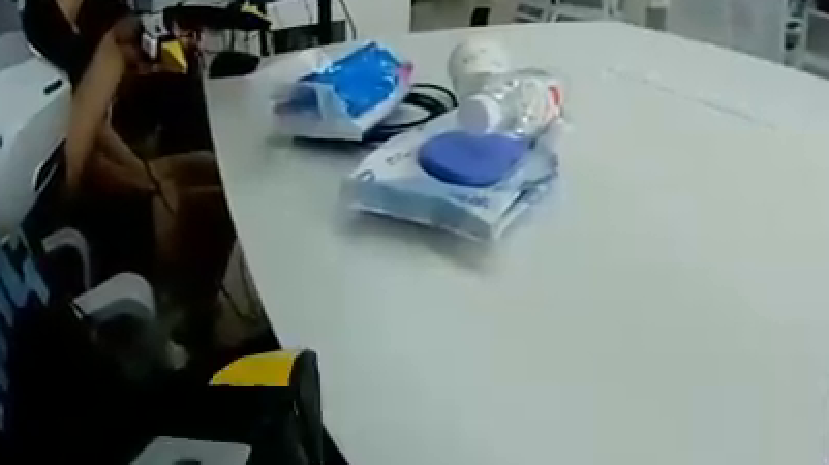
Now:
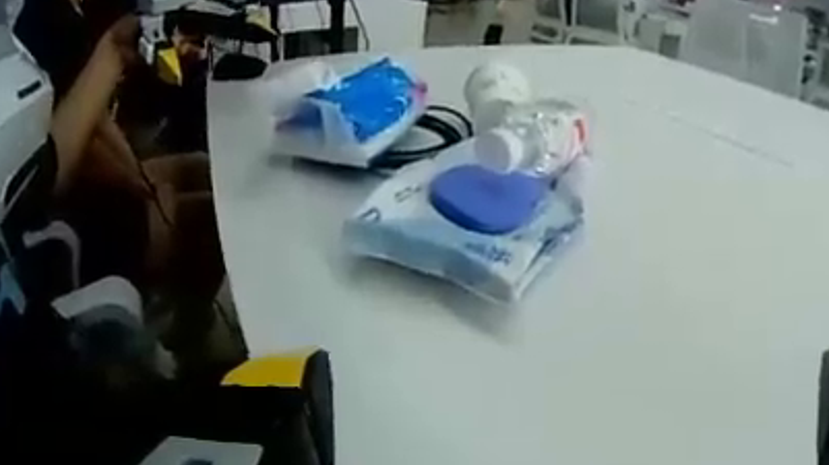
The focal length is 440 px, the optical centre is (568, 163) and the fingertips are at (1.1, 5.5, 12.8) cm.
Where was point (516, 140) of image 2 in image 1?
[493, 104]
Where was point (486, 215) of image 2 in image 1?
[469, 172]
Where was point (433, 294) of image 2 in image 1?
[422, 240]
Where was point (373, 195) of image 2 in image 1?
[367, 160]
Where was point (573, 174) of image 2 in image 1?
[550, 135]
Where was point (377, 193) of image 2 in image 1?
[370, 158]
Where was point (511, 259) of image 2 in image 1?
[490, 204]
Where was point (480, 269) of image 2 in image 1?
[462, 213]
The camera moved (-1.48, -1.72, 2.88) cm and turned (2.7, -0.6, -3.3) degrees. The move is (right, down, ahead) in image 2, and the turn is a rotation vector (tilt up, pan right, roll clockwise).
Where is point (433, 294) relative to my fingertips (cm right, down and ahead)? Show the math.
Match in image 1: (422, 240)
Lens distortion: too large to triangulate
Depth by eye ≈ 23.0 cm
Right of the camera ≈ -7.6 cm
Down from the camera ≈ 7.4 cm
From the fingertips = (right, down, depth) − fingertips = (-7.6, 7.4, 23.0) − (1.1, 5.5, 12.8) = (-8.7, 1.9, 10.2) cm
Between the fingers? no
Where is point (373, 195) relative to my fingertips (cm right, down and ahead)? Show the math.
Match in image 1: (367, 160)
Lens distortion: too large to triangulate
Depth by eye ≈ 25.0 cm
Right of the camera ≈ -12.0 cm
Down from the camera ≈ 2.0 cm
From the fingertips = (right, down, depth) − fingertips = (-12.0, 2.0, 25.0) − (1.1, 5.5, 12.8) = (-13.1, -3.5, 12.2) cm
Between the fingers? no
